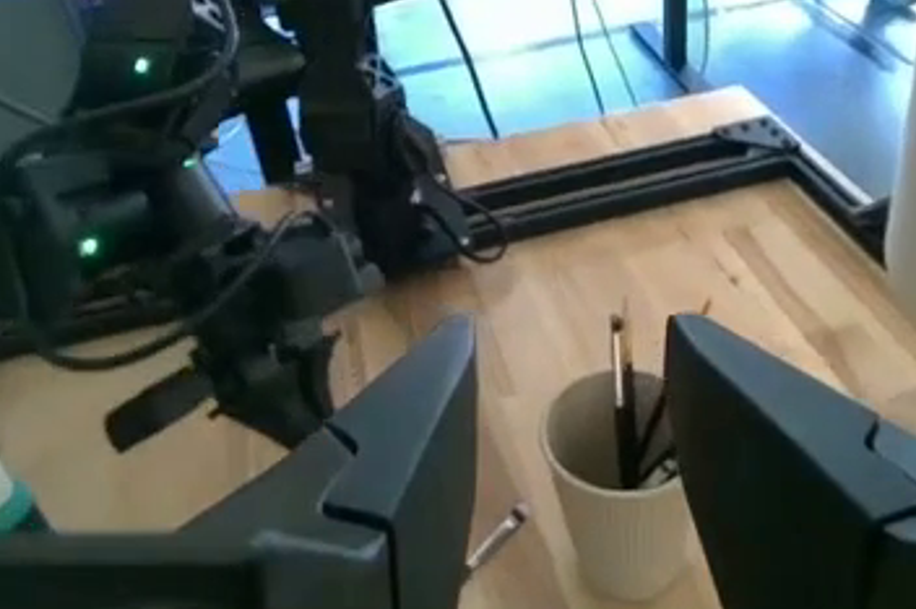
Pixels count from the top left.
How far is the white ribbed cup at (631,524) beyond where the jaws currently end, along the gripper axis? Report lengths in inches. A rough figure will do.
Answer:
Roughly 9 in.
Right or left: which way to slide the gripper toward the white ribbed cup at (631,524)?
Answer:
Looks like right.
